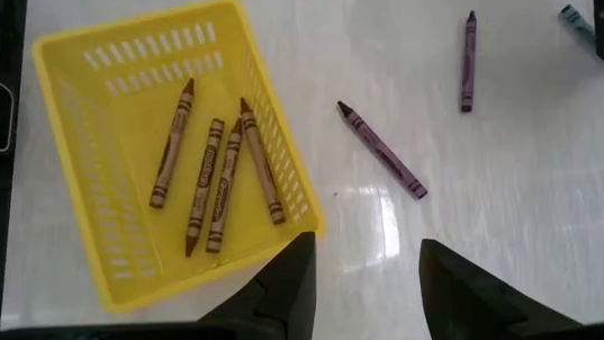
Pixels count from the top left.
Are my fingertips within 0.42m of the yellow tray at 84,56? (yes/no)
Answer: Yes
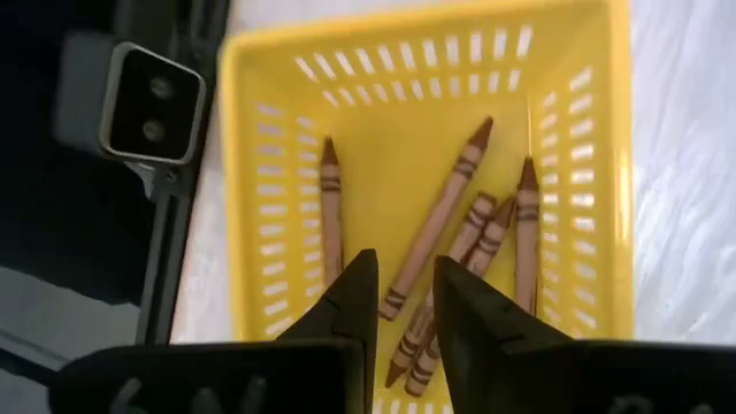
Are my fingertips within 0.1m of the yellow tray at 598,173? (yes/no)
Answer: Yes
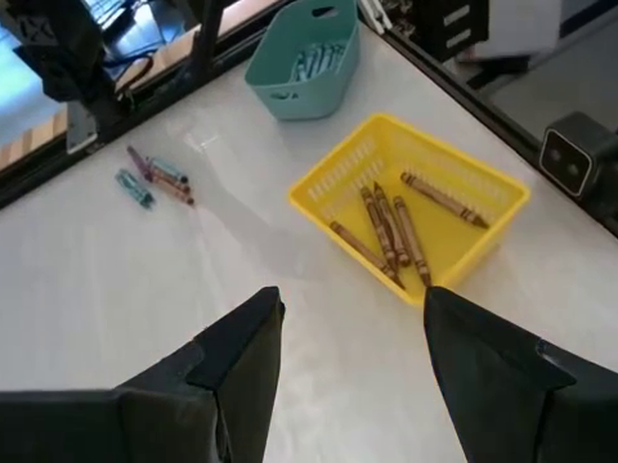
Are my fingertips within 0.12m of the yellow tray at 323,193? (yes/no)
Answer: No
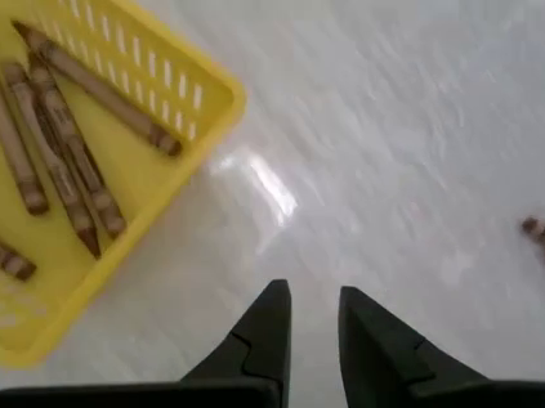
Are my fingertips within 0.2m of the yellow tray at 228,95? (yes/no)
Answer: Yes
